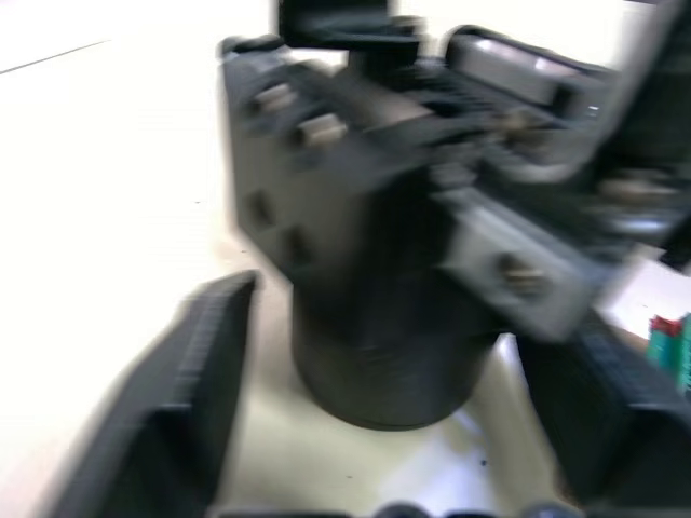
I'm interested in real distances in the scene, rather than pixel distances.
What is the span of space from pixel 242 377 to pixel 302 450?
0.074 ft

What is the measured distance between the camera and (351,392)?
80 millimetres

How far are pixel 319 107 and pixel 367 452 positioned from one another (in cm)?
6.9

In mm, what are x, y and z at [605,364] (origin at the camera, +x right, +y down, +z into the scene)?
(37, 15, 61)

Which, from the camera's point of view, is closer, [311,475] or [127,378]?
[127,378]

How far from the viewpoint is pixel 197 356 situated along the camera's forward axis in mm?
63

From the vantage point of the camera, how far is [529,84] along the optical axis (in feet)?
0.227

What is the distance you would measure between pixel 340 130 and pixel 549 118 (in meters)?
0.033

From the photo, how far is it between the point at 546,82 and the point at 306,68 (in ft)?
0.126

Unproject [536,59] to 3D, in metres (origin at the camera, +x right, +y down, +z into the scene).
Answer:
(0.031, -0.033, 0.069)

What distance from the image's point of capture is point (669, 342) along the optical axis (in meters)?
0.089

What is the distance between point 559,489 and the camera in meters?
0.078

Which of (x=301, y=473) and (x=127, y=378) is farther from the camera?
(x=301, y=473)

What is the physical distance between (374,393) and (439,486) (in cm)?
2.6

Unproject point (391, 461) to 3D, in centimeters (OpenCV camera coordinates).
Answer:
(0.9, 4.2, 8.8)

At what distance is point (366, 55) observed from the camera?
7.4 centimetres

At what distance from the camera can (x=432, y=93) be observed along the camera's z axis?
0.069 m

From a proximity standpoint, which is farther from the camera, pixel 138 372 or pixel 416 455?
pixel 416 455

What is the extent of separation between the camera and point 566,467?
2.71 inches

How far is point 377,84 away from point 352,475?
75 millimetres

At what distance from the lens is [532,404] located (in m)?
0.078
